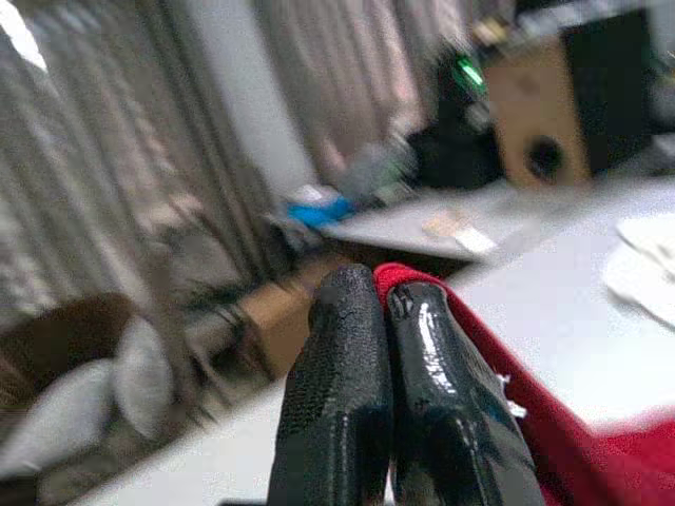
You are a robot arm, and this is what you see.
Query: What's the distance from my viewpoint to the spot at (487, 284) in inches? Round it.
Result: Roughly 28 inches.
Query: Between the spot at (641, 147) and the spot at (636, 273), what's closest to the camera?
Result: The spot at (636, 273).
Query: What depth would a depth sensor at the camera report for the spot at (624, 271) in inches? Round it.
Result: Roughly 22 inches.
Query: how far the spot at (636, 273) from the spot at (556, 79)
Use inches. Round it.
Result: Roughly 19 inches.
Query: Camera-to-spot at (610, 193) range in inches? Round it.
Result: Roughly 33 inches.
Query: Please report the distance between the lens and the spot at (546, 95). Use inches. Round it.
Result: Roughly 35 inches.
